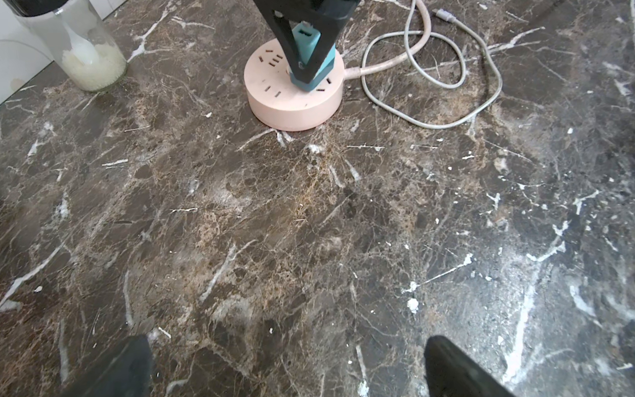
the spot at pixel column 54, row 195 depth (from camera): 25 cm
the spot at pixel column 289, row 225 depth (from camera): 24 cm
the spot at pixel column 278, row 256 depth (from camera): 23 cm
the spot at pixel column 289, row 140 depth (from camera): 28 cm
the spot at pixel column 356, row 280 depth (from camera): 22 cm
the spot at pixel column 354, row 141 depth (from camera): 28 cm
